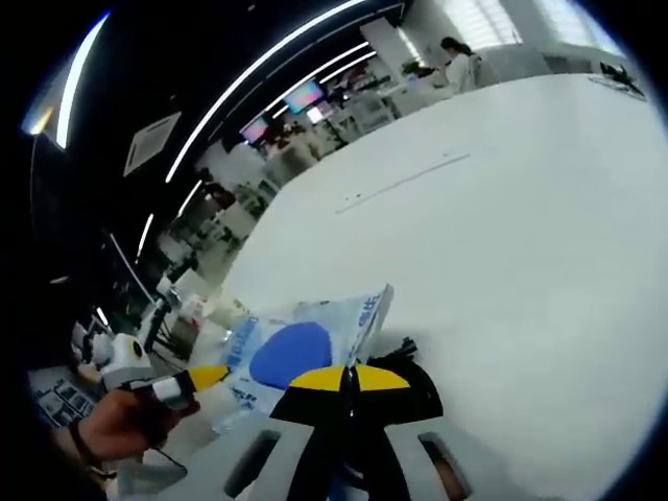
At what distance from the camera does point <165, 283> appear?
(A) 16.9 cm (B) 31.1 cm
(B)

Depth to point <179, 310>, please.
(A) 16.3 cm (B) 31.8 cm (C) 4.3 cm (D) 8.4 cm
(B)

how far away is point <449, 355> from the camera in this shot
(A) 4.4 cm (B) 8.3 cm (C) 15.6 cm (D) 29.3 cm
(C)

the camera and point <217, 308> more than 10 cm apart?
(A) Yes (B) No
(A)

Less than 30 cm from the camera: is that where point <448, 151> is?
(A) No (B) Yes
(A)

